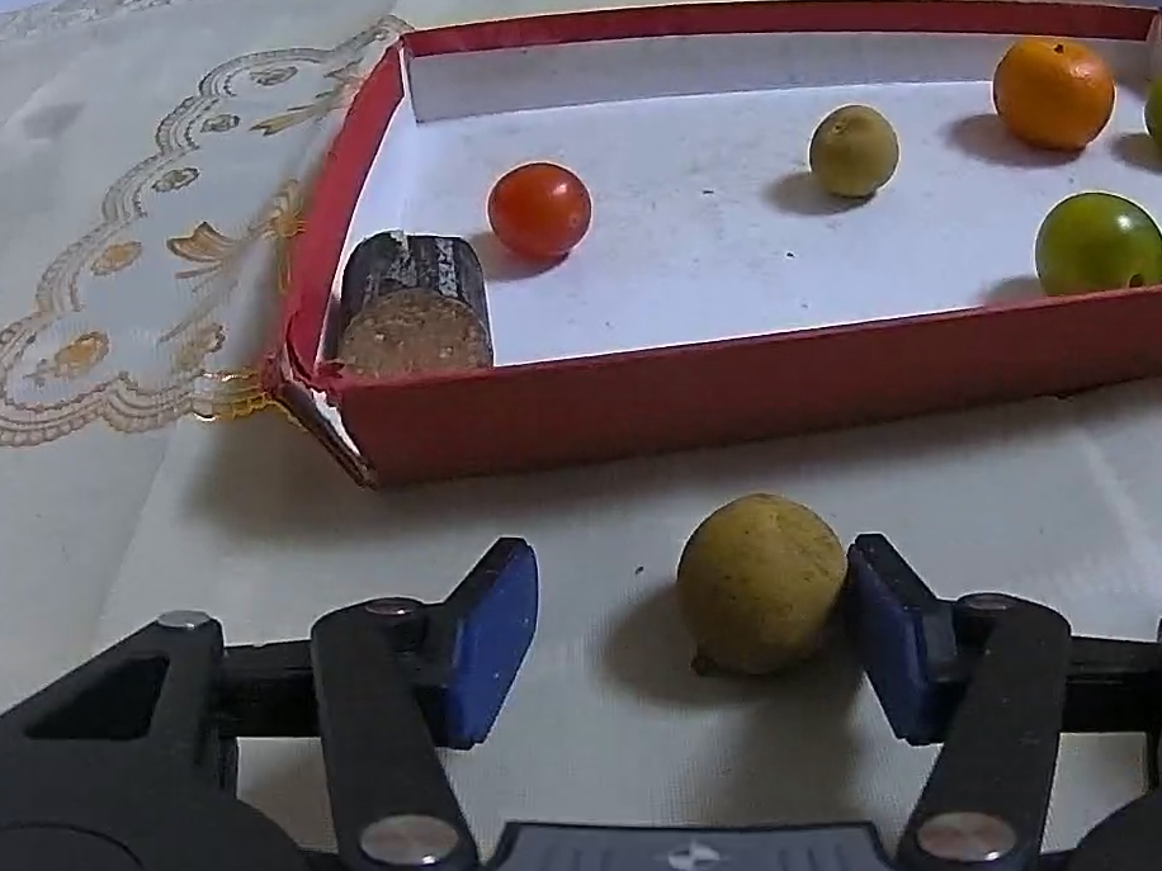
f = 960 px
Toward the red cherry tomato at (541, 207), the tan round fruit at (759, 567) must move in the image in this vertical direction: up.
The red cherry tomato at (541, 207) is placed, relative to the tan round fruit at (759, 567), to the left in this shot.
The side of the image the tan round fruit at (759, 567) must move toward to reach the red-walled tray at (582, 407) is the left.
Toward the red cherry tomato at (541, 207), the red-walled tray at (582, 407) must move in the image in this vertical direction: up.
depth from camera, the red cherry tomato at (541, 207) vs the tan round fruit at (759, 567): farther
